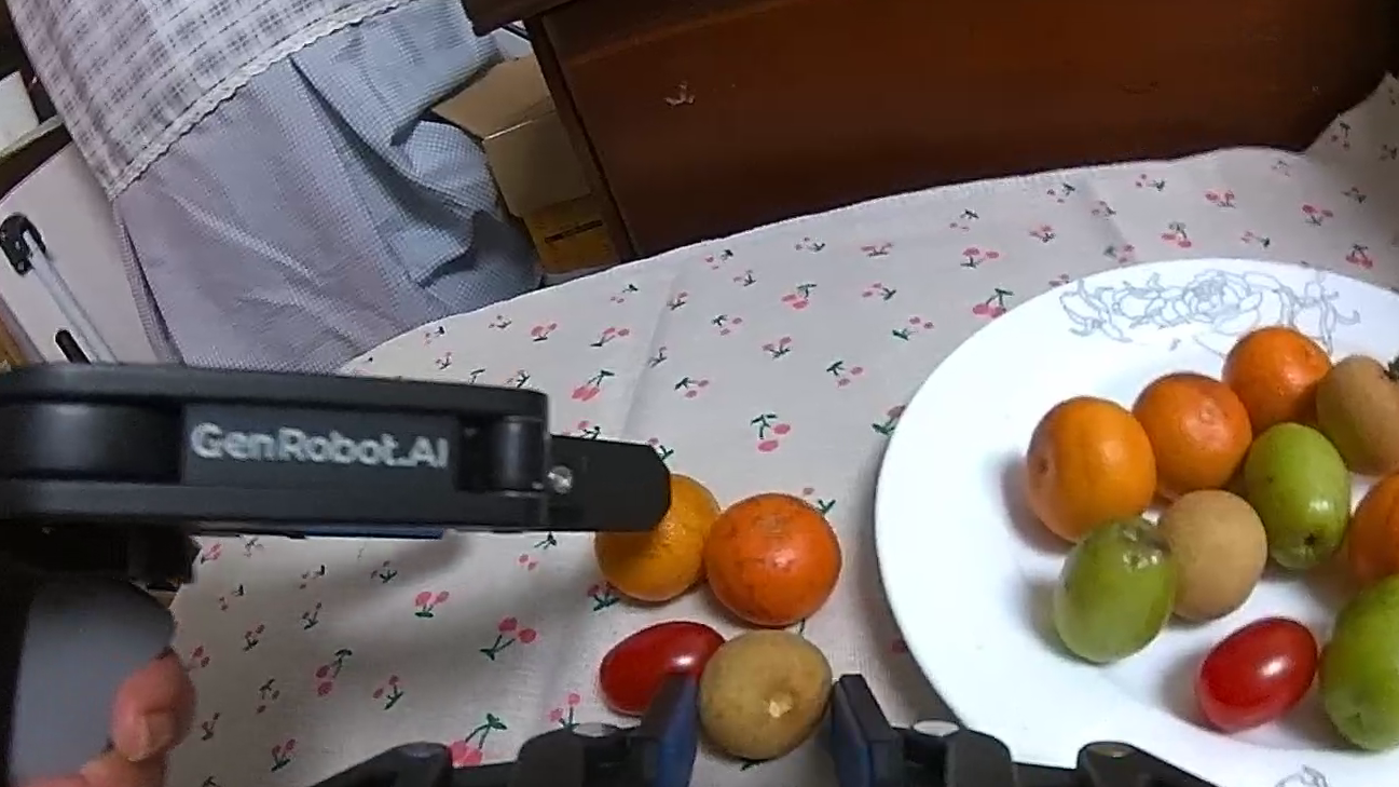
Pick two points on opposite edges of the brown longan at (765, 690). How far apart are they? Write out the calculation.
Real span ~ 2.5 cm
Opposite edges: (765, 632), (765, 761)
Apparent span = 761 - 632 = 129 px
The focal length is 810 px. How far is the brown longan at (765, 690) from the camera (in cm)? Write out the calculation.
Depth = focal length * real span / apparent span = 810 * 2.5 / 129 = 15.7 cm
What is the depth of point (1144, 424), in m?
0.173
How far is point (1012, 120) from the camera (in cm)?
34.2
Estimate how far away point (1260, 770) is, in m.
0.121
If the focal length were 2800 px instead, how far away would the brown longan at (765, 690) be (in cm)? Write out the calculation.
Depth = focal length * real span / apparent span = 2800 * 2.5 / 129 = 54.3 cm
